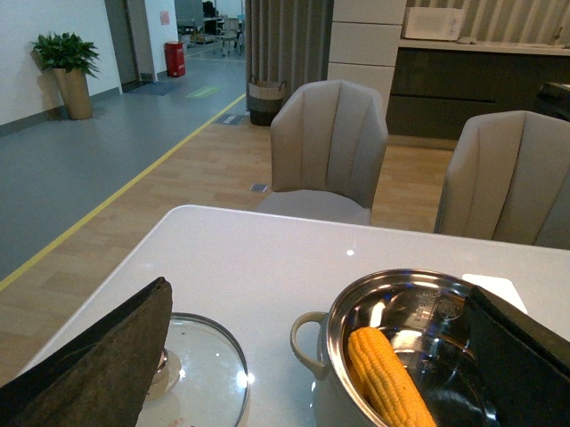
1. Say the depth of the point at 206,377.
approximately 0.468 m
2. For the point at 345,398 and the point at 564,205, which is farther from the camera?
the point at 564,205
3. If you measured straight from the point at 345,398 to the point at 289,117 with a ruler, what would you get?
approximately 1.265 m
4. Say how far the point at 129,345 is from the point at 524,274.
approximately 0.795 m
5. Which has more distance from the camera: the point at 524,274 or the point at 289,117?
the point at 289,117
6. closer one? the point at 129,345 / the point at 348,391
the point at 129,345
